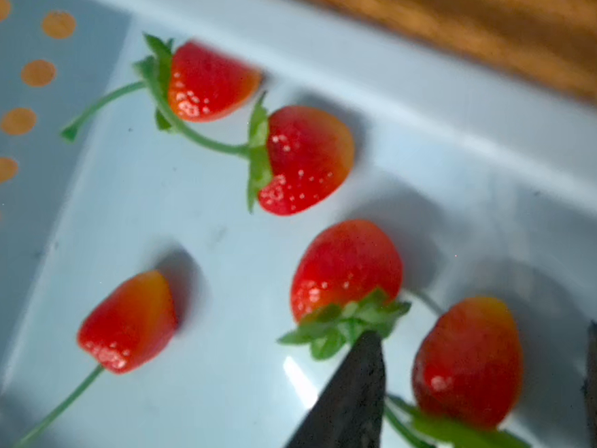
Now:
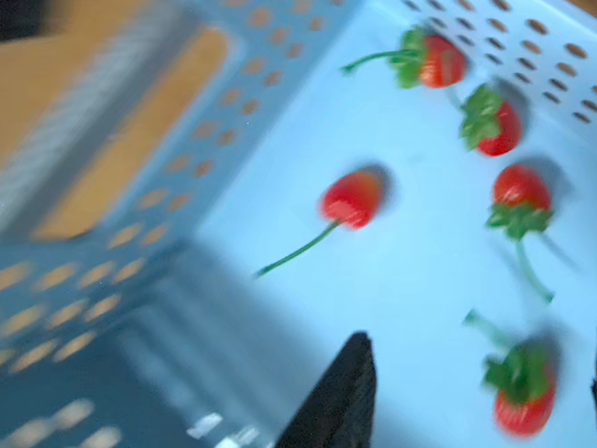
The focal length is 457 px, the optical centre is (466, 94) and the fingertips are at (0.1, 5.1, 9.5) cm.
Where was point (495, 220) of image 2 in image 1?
[296, 332]
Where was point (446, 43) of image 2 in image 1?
[204, 50]
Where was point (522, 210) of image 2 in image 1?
[330, 313]
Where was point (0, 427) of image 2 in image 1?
out of view
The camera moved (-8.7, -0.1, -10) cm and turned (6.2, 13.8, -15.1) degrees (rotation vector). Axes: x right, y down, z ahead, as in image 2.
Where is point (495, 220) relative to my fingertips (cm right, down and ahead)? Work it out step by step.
In image 1: (296, 332)
Lens distortion: small
With the camera's turn undone = (296, 332) rotated by (-6.2, -13.8, 15.1) degrees = (58, 361)
Parallax in x = 58 − 495 = -437 px
Pixels from centre = 58 − 466 = -408 px
Depth = (focal length × move right − pixels from centre × move ahead) / parallax = (457 × (-8.7) − (-408) × (-10)) / (-437) = (-3975.9 − 4080) / (-437) = -8055.9 / (-437) = 18.4 cm
Right of the camera ≈ 1.2 cm
Down from the camera ≈ 4.7 cm
From the fingertips = (right, down, depth) − fingertips = (1.2, 4.7, 18.4) − (0.1, 5.1, 9.5) = (1.1, -0.4, 8.9) cm
Between the fingers? no
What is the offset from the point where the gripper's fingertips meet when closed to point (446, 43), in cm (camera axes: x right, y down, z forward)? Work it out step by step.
In image 1: (204, 50)
Lens distortion: small
With the camera's turn undone = (204, 50) rotated by (-6.2, -13.8, 15.1) degrees = (57, 1)
Parallax in x = 57 − 446 = -389 px
Pixels from centre = 57 − 466 = -409 px
Depth = (focal length × move right − pixels from centre × move ahead) / parallax = (457 × (-8.7) − (-409) × (-10)) / (-389) = (-3975.9 − 4090) / (-389) = -8065.9 / (-389) = 20.7 cm
Right of the camera = (x − centre x) × depth / focal length = (446 − 466) × 20.7 / 457 = -0.9 cm
Down from the camera = (y − centre y) × depth / focal length = (43 − 94) × 20.7 / 457 = -2.3 cm
From the fingertips = (right, down, depth) − fingertips = (-0.9, -2.3, 20.7) − (0.1, 5.1, 9.5) = (-1.0, -7.4, 11.2) cm
Between the fingers? no
